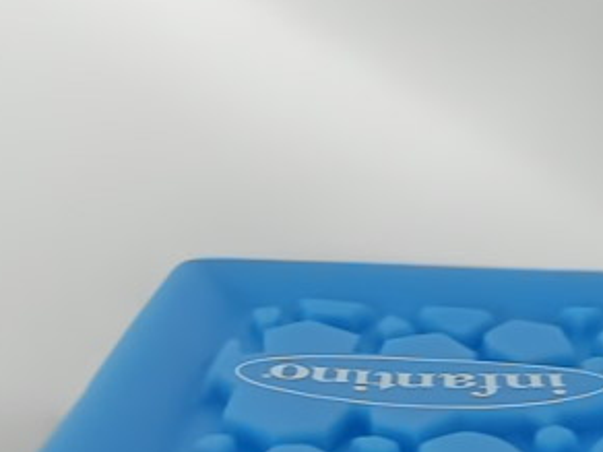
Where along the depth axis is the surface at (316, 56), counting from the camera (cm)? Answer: 10.6
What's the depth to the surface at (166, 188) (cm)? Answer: 11.2
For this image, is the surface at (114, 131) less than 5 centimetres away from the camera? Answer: no
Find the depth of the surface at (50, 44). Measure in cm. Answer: 10.9
